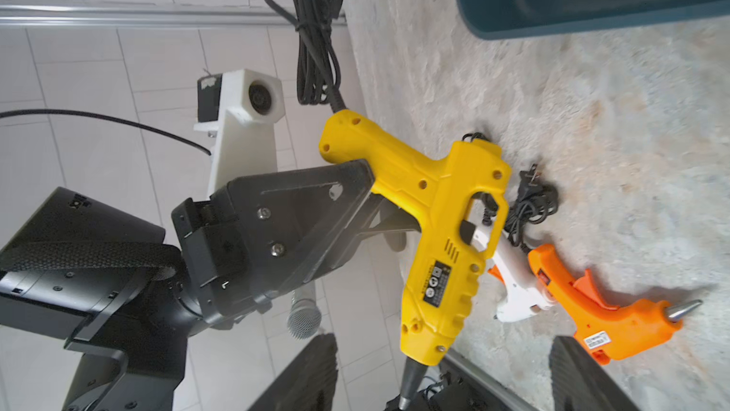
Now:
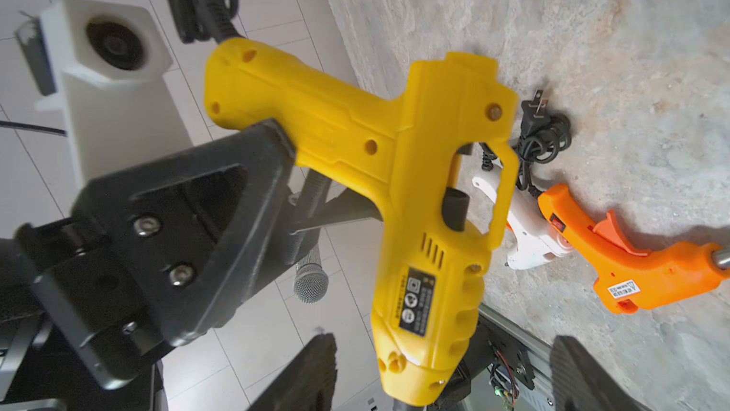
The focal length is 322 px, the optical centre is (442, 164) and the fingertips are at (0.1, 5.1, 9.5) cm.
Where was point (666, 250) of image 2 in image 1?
[631, 305]
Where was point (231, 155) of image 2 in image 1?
[334, 176]
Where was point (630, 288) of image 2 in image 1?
[603, 339]
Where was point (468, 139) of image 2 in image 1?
[480, 189]
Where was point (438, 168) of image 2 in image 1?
[461, 202]
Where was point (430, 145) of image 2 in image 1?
[458, 188]
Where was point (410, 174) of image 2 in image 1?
[444, 203]
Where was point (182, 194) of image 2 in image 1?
[291, 196]
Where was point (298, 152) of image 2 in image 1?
[375, 181]
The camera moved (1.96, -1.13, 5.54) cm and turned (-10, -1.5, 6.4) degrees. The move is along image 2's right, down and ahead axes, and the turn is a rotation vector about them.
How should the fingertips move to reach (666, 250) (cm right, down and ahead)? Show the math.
In image 1: (631, 305)
Lens distortion: small, but non-square pixels can throw off triangulation
Depth by eye: about 21.5 cm
Right of the camera: about 15.0 cm
Down from the camera: about 5.3 cm
Offset = (right, down, depth) - fingertips = (15.0, 5.3, 21.5) - (0.1, 5.1, 9.5) = (14.9, 0.2, 12.0) cm
Would closing now pinch that exact spot? no
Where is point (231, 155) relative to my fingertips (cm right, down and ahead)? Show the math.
In image 1: (334, 176)
Lens distortion: small
Corrected for the turn = (334, 176) rotated by (10, 1.5, -6.4) degrees = (342, 131)
Parallax in x = 342 - 231 = 111 px
Pixels from centre = 342 - 442 = -100 px
Depth = (focal length * move right - pixels from centre * move ahead) / parallax = (322 * 1.96 - (-100) * 5.54) / 111 = (631.12 - (-554)) / 111 = 1185.12 / 111 = 10.7 cm
Right of the camera = (x - centre x) * depth / focal length = (231 - 442) * 10.7 / 322 = -7.0 cm
Down from the camera = (y - centre y) * depth / focal length = (155 - 164) * 10.7 / 322 = -0.3 cm
Offset = (right, down, depth) - fingertips = (-7.0, -0.3, 10.7) - (0.1, 5.1, 9.5) = (-7.1, -5.4, 1.2) cm
Would closing now pinch that exact spot? no
